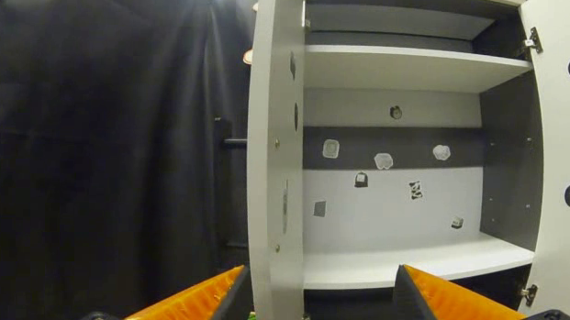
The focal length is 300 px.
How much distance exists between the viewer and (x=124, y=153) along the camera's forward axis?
637 millimetres

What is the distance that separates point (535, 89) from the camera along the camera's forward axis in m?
0.410

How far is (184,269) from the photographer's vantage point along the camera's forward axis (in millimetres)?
813

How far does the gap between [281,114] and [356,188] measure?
51.9 cm

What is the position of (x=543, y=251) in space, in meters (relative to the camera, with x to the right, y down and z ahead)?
(0.469, 0.211, 0.361)

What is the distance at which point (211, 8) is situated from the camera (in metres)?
0.993

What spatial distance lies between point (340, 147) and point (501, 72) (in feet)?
1.440

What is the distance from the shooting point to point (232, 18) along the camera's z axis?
38.62 inches

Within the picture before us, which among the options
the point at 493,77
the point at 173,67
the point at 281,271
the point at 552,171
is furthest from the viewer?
the point at 173,67

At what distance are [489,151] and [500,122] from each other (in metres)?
0.100

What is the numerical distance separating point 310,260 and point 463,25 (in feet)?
2.390

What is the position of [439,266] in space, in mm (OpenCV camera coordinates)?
(280, 235, 463)

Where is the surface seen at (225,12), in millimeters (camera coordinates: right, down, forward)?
(-249, -638, 987)

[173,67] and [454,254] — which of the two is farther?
[173,67]

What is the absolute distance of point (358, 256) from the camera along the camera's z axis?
23.01 inches

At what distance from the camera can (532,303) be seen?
1.131 ft

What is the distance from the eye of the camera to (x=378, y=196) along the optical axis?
2.326 feet

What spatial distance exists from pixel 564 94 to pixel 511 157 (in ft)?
0.757

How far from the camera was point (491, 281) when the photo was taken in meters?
0.524

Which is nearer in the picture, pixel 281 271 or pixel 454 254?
pixel 281 271

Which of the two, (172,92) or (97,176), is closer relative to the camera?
(97,176)

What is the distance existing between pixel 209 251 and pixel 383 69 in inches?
30.53

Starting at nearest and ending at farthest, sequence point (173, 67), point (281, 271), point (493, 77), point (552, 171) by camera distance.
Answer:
point (281, 271)
point (552, 171)
point (493, 77)
point (173, 67)
